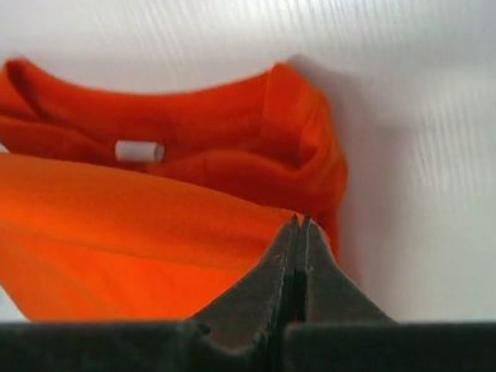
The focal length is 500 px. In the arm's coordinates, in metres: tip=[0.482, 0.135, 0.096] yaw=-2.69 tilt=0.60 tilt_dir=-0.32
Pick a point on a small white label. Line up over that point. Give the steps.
Small white label: pixel (139, 149)
Where the gripper would land: (386, 141)
Offset right in the picture ≈ -0.127 m
Offset up in the picture ≈ -0.021 m
Picture right, in the arm's axes = (cos(yaw), sin(yaw)) = (cos(-2.69), sin(-2.69)) = (-0.900, -0.436)
Picture up, in the arm's axes = (-sin(yaw), cos(yaw)) = (0.436, -0.900)
Move = offset right · picture right + offset up · picture up = -0.127 · (-0.900, -0.436) + (-0.021) · (0.436, -0.900) = (0.105, 0.074) m
New position = tip + move = (0.482, 0.135) + (0.105, 0.074) = (0.587, 0.209) m
Distance to move = √(0.105² + 0.074²) = 0.128 m
Lined up to begin with (within 0.02 m)? 0.128 ≥ 0.02, so no
